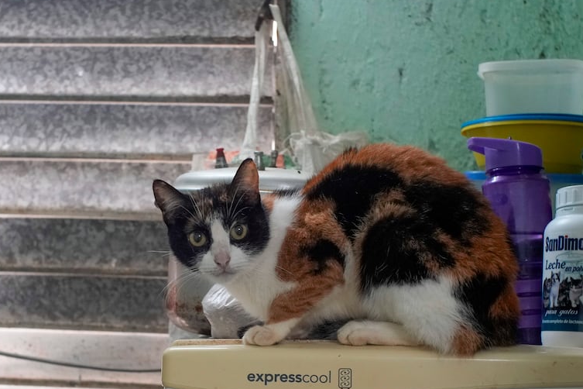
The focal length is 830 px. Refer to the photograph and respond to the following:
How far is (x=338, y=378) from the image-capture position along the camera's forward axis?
0.92 m

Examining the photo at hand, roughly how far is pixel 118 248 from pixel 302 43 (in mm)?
591

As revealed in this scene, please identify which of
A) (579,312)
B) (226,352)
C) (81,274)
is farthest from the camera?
(81,274)

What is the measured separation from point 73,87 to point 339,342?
1.05 meters

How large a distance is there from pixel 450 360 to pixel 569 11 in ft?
3.58

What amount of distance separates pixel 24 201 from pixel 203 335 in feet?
2.22

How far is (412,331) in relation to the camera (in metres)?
1.04

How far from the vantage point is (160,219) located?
1.79 meters

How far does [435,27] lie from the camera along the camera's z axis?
1806mm

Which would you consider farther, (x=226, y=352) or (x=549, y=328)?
(x=549, y=328)

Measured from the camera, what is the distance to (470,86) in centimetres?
179

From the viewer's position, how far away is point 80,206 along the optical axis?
1.80 meters

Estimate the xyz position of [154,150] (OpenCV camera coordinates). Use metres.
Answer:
(-0.30, -0.10, 1.81)

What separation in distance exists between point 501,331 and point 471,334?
0.08 m

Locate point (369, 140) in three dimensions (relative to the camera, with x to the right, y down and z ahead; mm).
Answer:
(156, -107, 1720)

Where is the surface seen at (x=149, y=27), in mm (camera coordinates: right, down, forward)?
(-316, -366, 1846)

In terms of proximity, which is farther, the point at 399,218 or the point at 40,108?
the point at 40,108

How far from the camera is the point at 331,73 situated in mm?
1793

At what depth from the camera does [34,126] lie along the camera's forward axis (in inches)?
71.7

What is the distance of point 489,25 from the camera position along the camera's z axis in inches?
71.0

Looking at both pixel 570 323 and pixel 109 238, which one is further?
pixel 109 238

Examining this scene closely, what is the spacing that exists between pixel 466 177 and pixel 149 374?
85 centimetres

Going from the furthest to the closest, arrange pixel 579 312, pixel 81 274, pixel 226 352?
pixel 81 274
pixel 579 312
pixel 226 352
